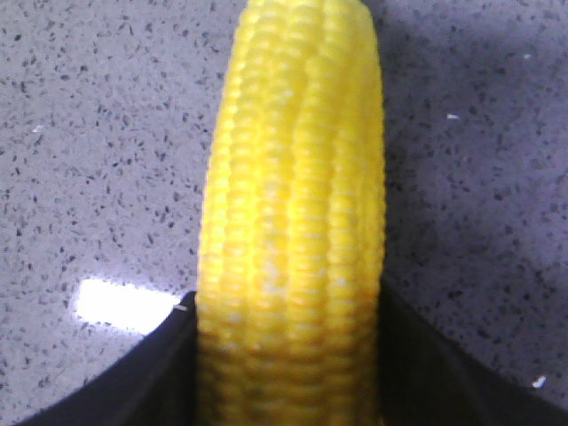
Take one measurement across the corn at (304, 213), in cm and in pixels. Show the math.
Actual size ≈ 4.4 cm
Edge pixels: (203, 210), (385, 216)
Size in pixels = √((385 − 203)² + (216 − 210)²) = 182 px
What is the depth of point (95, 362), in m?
0.144
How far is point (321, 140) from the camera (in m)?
0.094
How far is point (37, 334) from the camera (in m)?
0.146
